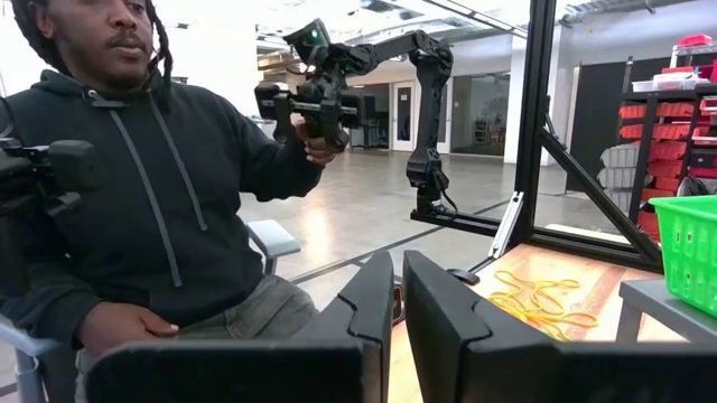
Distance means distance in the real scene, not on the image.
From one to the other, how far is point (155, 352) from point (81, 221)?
550 millimetres

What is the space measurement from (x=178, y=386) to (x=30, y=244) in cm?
57.2

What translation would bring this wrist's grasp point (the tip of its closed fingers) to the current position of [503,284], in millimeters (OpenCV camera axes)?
(218, 112, 469)

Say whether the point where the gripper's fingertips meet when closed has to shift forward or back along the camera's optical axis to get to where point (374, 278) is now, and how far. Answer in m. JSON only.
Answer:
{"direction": "back", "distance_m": 0.026}

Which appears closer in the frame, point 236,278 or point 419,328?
point 419,328

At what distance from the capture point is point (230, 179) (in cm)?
60.4

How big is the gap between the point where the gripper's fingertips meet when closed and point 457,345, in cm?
5.1

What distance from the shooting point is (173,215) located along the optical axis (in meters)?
0.531

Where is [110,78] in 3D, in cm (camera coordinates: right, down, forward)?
(-35.4, -17.7, 50.3)

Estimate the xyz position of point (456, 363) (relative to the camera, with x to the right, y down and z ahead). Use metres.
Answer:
(0.016, 0.027, 0.060)

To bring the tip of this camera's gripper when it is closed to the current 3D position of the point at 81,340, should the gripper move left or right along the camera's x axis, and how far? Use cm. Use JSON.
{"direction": "left", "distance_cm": 34.7}

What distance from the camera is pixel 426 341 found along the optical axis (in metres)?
0.077

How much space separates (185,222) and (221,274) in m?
0.104

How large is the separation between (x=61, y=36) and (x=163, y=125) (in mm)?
163

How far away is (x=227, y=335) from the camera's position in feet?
1.934

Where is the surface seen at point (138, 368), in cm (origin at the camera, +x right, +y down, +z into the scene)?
(-2.1, 1.6, 3.4)

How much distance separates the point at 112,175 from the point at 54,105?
11.4 centimetres

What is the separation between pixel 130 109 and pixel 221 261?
26.3 cm

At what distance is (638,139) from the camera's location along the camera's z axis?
2.244 m

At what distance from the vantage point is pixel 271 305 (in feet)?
2.081

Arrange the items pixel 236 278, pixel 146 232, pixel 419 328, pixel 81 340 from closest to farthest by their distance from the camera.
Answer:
pixel 419 328 < pixel 81 340 < pixel 146 232 < pixel 236 278

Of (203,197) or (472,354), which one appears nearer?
(472,354)

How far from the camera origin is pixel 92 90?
49.2 centimetres

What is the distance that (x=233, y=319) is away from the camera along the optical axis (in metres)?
0.601

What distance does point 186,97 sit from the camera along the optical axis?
58.3 centimetres

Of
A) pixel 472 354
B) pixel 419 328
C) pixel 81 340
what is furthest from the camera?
pixel 81 340

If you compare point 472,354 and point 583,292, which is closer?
point 472,354
